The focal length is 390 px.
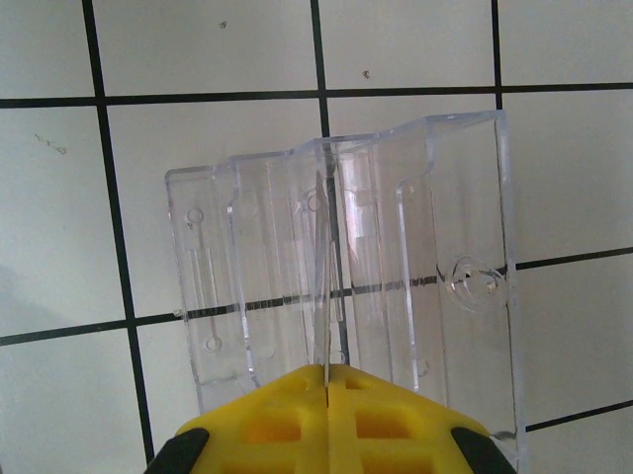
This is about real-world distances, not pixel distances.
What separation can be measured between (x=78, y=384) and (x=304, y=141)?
0.153 metres

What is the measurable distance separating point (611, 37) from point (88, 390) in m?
0.336

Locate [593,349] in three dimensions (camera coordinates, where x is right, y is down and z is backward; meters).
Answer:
(0.172, 0.067, -0.239)

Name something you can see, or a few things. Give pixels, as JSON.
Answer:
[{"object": "clear plastic tray", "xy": [435, 247]}]

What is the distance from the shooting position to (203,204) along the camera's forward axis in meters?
0.181

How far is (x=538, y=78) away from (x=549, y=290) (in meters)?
0.122

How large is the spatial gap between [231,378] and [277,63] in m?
0.153

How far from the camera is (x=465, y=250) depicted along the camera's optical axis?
21.4 cm

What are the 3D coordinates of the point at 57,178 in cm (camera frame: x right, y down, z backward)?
(-11.1, -2.7, -16.7)

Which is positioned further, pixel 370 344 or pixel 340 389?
pixel 370 344

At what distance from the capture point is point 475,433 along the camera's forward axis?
0.200 ft

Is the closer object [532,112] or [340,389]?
[340,389]

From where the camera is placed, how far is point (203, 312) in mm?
184

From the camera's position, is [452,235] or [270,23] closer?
[270,23]

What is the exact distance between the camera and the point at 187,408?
0.612 feet

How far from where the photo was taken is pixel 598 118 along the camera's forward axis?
227mm

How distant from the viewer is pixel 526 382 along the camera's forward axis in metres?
0.230

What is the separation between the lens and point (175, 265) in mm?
180
